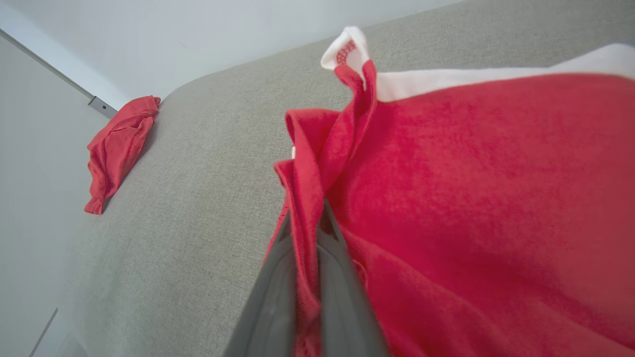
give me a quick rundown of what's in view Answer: The gripper's dark fingers are at the bottom, with a large red cloth with white edging bunched up between them. A smaller red cloth lies off to the left on the grey, fabric-like surface. Pale panels or walls are visible behind and to the left.
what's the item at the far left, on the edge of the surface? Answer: a small crumpled red cloth
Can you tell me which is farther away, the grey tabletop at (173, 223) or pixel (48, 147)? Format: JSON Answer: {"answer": "pixel (48, 147)"}
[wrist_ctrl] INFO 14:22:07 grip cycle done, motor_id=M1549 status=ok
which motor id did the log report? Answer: The log reported motor id M1549.
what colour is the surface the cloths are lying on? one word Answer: Grey
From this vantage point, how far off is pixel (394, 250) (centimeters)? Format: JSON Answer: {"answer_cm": 14.0}
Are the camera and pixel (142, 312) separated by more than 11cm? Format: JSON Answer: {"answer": true}
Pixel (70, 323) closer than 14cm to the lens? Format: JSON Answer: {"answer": false}
